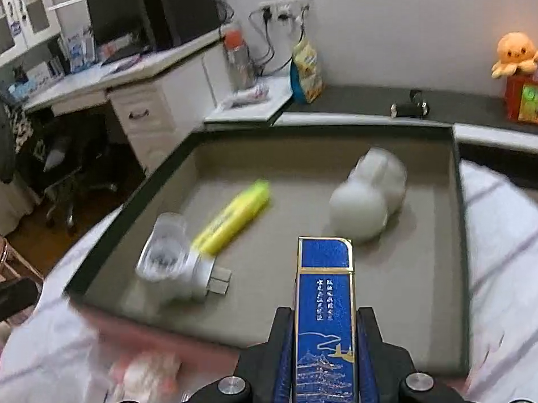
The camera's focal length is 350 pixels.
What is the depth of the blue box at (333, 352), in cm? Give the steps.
Real size ≈ 1.7 cm
Edge pixels: (296, 351), (355, 353)
Size in the image = √((355 - 296)² + (353 - 351)²) = 59 px
Depth = focal length · real size / size in the image = 350 · 1.7 / 59 = 10.1 cm
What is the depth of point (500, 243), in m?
0.256
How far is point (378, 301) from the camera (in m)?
0.239
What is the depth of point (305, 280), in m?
0.116
